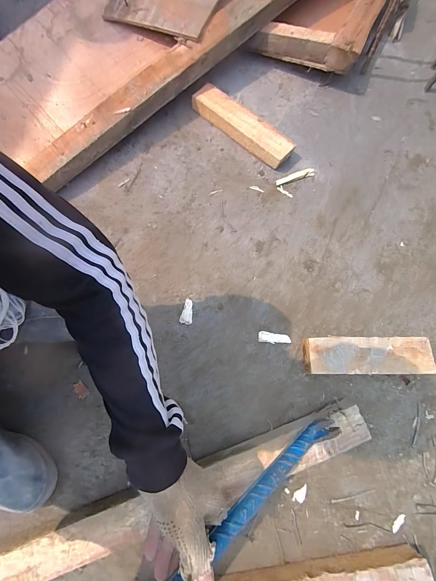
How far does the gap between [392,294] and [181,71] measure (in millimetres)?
639

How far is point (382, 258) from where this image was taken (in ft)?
1.82

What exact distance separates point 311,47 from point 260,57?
0.13 metres

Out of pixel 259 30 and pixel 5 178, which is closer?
pixel 5 178

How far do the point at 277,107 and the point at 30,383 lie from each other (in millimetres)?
817

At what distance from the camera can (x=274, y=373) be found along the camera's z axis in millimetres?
497

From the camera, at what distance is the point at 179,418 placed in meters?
0.29

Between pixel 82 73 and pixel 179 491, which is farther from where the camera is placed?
pixel 82 73

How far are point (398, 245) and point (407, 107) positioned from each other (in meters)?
0.36

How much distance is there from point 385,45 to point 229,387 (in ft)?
3.17

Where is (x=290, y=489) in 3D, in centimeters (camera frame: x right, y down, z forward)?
(12.0, 33.0, 45.0)

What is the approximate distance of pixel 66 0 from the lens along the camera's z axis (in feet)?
2.10

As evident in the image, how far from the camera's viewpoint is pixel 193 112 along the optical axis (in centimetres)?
65.0

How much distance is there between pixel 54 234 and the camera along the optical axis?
0.20 m

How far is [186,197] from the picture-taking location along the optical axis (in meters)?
0.58

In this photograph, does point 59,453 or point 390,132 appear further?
point 390,132

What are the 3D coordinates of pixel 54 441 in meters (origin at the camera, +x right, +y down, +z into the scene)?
(-0.290, 0.267, 0.466)

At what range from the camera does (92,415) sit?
0.47 m

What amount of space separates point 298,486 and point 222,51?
0.91 meters

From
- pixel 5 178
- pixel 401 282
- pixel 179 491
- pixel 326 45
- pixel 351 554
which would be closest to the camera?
pixel 5 178

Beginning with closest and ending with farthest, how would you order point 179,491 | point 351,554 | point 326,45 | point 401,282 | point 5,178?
point 5,178 → point 179,491 → point 351,554 → point 401,282 → point 326,45

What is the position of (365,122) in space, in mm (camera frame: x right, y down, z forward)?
(348, -399, 636)

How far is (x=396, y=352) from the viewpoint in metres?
0.46
